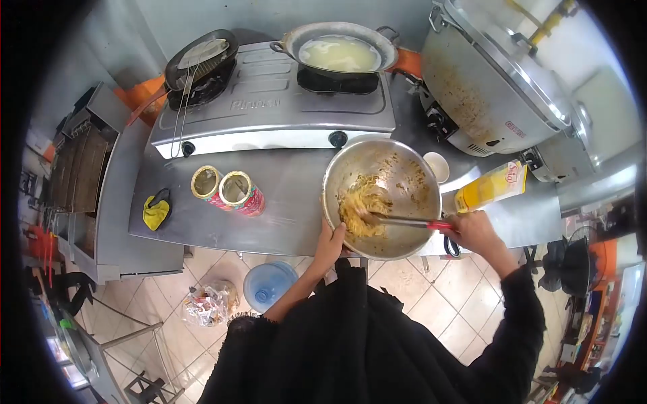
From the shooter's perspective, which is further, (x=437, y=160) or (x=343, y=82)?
(x=437, y=160)

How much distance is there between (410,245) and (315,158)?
12.66 inches

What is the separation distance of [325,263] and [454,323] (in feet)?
4.748

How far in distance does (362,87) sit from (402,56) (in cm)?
41.0

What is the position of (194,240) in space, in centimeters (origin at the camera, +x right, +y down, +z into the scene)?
(-38.5, 8.3, 47.4)

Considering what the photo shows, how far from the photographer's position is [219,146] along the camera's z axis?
0.489 m

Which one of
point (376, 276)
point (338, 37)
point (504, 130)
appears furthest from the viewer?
point (376, 276)

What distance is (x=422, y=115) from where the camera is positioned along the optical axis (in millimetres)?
614

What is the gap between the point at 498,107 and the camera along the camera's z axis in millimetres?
294

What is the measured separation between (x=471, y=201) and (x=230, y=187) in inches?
24.67

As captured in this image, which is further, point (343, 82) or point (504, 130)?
point (343, 82)

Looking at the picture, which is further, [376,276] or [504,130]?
[376,276]

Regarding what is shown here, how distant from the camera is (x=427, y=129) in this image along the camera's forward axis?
0.612 meters

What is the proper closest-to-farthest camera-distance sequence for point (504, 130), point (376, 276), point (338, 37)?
point (504, 130) < point (338, 37) < point (376, 276)

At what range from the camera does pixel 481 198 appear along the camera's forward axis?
471 millimetres

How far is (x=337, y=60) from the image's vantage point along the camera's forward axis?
0.414m

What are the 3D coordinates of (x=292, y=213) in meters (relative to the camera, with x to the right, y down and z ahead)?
(-0.109, 0.009, 0.541)

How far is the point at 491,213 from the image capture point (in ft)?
2.010

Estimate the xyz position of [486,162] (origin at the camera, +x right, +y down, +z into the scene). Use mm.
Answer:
(559, -175, 594)

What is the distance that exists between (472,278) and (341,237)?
1.523 metres

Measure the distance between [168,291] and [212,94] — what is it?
4.729 feet

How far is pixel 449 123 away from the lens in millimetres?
480

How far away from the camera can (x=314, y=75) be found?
1.462ft
